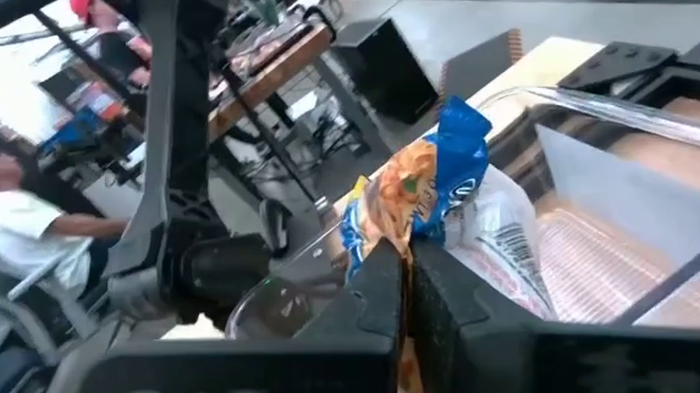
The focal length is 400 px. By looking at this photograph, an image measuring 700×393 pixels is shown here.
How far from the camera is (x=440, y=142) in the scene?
0.102 meters

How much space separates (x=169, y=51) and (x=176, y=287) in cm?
18.4

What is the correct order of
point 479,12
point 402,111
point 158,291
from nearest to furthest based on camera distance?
1. point 158,291
2. point 402,111
3. point 479,12

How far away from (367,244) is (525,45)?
7.653 ft

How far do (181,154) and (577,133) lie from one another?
0.310m

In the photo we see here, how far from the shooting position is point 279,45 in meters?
1.545

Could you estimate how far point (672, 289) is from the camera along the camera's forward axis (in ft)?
0.674

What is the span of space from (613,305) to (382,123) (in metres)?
2.289

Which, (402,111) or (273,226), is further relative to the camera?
(402,111)

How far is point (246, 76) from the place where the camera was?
61.24 inches

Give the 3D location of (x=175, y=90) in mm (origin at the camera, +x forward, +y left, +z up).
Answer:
(303, 133, 81)

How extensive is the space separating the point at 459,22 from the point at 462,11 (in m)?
0.197

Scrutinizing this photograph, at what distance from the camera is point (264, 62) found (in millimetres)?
1543

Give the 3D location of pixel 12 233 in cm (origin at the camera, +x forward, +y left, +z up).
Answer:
(188.7, 158.0, -17.4)

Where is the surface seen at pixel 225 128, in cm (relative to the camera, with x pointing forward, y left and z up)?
(147.2, 46.0, 25.2)

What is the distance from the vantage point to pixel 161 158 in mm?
283

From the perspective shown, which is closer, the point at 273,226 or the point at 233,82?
the point at 273,226

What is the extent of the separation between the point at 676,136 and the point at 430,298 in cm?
28.7

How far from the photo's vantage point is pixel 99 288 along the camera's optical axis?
1.974 meters

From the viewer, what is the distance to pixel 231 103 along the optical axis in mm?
1440

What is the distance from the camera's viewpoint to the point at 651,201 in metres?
0.245

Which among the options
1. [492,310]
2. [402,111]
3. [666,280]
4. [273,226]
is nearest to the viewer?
[492,310]

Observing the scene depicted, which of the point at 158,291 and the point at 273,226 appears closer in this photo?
the point at 158,291
